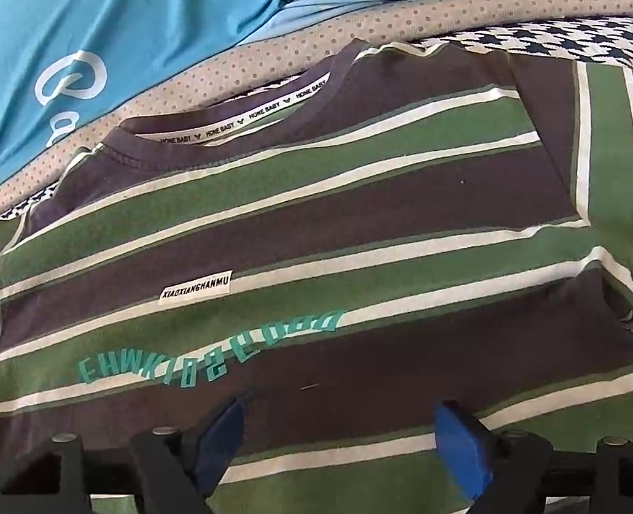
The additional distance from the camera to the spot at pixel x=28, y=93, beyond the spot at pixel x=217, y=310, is 127 mm.
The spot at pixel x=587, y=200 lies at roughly 169 mm from the camera.
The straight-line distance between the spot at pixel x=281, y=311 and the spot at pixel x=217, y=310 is 32 mm.
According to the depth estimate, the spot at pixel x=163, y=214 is 241 mm from the camera.
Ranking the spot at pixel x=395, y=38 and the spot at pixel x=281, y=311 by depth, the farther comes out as the spot at pixel x=395, y=38.
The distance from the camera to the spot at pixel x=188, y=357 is 194 mm.
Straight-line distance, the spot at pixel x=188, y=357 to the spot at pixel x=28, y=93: 306 mm.
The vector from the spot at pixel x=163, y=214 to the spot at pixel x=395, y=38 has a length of 187 mm.
